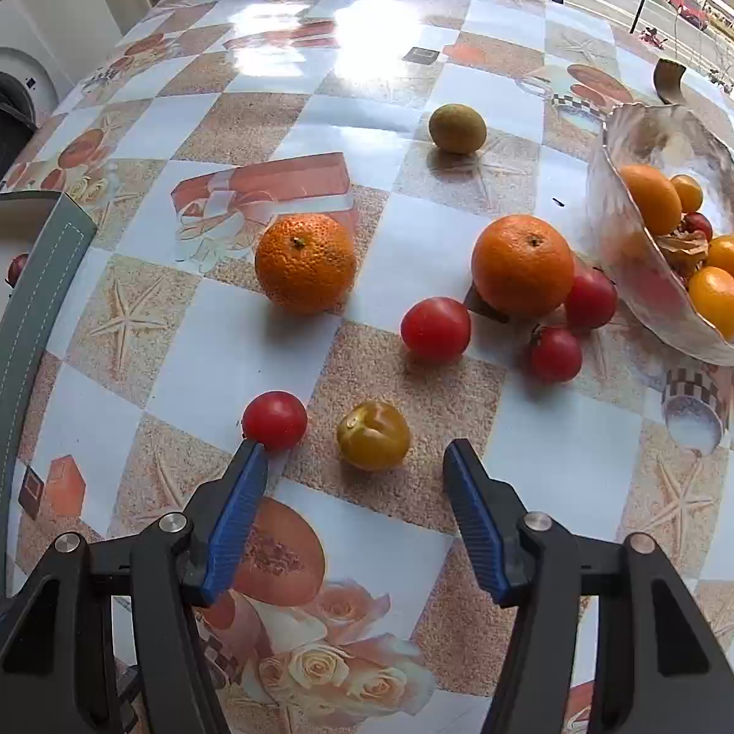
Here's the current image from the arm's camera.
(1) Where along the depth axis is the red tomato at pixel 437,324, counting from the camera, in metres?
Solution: 0.12
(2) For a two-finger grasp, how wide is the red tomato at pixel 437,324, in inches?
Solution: 1
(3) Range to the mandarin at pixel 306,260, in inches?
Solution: 5
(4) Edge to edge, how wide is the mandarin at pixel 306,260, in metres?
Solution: 0.04
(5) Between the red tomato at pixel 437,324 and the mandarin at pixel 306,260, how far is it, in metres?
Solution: 0.05
